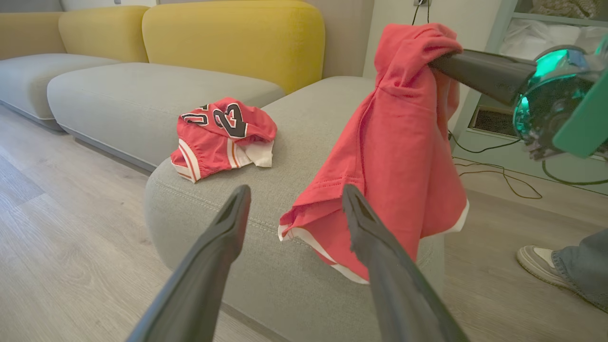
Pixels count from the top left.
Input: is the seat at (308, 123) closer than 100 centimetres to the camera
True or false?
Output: true
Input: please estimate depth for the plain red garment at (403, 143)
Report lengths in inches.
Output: 6.9 inches
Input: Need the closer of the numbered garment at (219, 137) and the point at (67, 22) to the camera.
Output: the numbered garment at (219, 137)
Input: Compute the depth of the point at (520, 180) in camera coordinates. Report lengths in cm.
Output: 107.8 centimetres
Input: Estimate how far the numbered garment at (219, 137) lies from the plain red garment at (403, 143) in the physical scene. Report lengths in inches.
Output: 12.4 inches
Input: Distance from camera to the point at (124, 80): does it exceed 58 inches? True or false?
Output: false
